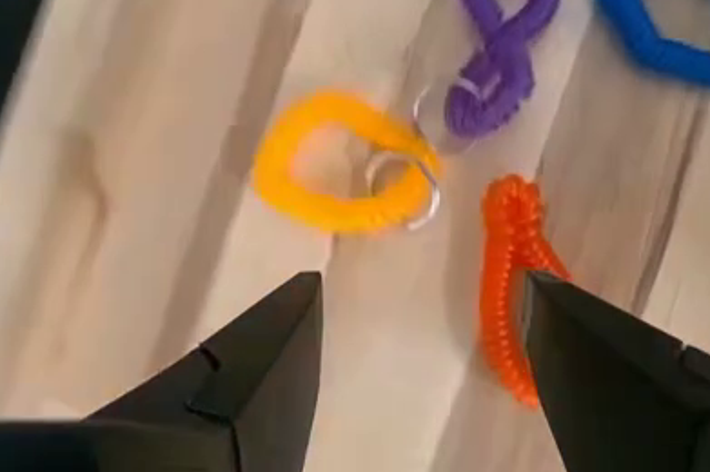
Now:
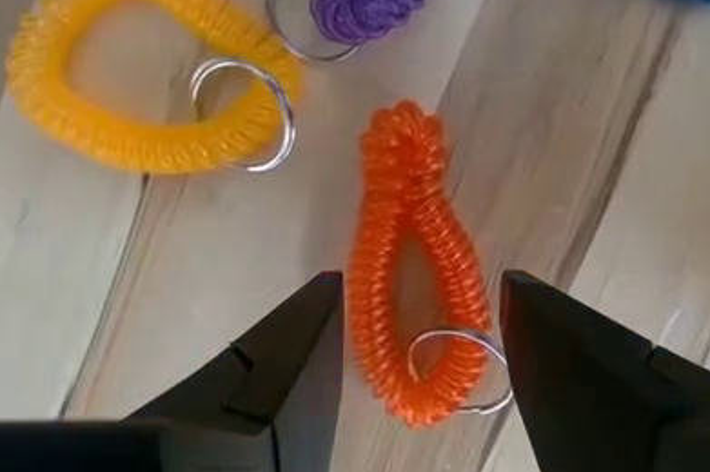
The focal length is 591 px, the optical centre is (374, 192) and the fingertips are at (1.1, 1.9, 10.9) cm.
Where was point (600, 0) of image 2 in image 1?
[643, 95]
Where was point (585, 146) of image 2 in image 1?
[645, 198]
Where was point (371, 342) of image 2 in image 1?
[496, 345]
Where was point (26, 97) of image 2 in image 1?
[262, 188]
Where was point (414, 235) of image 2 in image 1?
[524, 266]
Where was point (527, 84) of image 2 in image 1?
[597, 157]
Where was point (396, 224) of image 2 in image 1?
[511, 258]
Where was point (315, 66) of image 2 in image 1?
[448, 156]
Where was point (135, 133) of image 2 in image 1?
[329, 207]
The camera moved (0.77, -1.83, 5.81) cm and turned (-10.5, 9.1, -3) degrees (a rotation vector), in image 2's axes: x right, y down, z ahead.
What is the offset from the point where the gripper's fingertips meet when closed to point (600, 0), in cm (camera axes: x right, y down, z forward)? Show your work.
In image 1: (643, 95)
Lens distortion: small
With the camera's turn undone = (643, 95) rotated by (10.5, -9.1, 3) degrees = (553, 0)
Parallax in x = 553 − 600 = -47 px
Pixels from centre = 553 − 374 = 179 px
Depth = (focal length × move right − pixels from centre × move ahead) / parallax = (591 × 0.77 − 179 × 5.81) / (-47) = (455.07 − 1039.99) / (-47) = -584.92 / (-47) = 12.4 cm
Right of the camera = (x − centre x) × depth / focal length = (600 − 374) × 12.4 / 591 = 4.7 cm
Down from the camera = (y − centre y) × depth / focal length = (0 − 192) × 12.4 / 591 = -4.0 cm
From the fingertips = (right, down, depth) − fingertips = (4.7, -4.0, 12.4) − (1.1, 1.9, 10.9) = (3.6, -5.9, 1.5) cm
Between the fingers? no
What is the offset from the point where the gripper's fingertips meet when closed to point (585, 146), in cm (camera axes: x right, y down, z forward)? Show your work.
In image 1: (645, 198)
Lens distortion: small
With the camera's turn undone = (645, 198) rotated by (10.5, -9.1, 3) degrees = (543, 103)
Parallax in y = 103 − 146 = -43 px
Pixels from centre = 103 − 192 = -89 px
Depth = (focal length × move down − pixels from centre × move ahead) / parallax = (591 × (-1.83) − (-89) × 5.81) / (-43) = (-1081.53 − (-517.09)) / (-43) = -564.44 / (-43) = 13.1 cm
Right of the camera = (x − centre x) × depth / focal length = (585 − 374) × 13.1 / 591 = 4.7 cm
Down from the camera = (y − centre y) × depth / focal length = (146 − 192) × 13.1 / 591 = -1.0 cm
From the fingertips = (right, down, depth) − fingertips = (4.7, -1.0, 13.1) − (1.1, 1.9, 10.9) = (3.6, -2.9, 2.2) cm
Between the fingers? no
